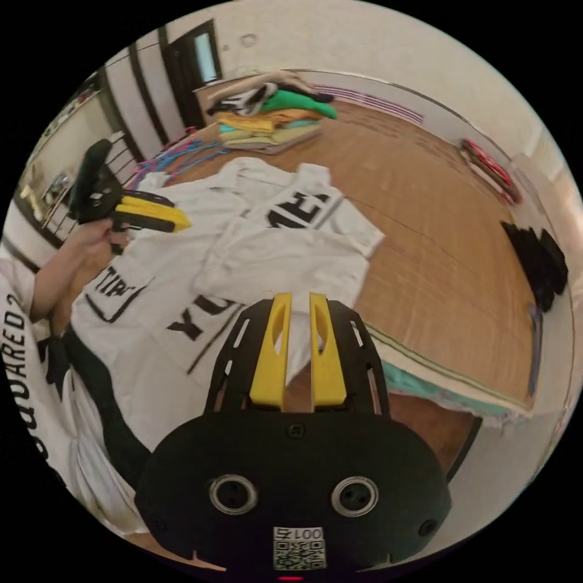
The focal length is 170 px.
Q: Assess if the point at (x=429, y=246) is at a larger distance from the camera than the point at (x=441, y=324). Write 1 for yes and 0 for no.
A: 1
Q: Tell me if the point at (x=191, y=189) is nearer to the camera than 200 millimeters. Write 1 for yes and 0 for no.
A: 0
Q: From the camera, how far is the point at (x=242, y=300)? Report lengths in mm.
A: 254 millimeters
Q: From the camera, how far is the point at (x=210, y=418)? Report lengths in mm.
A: 45 millimeters
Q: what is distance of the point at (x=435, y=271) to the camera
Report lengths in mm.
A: 302 millimeters
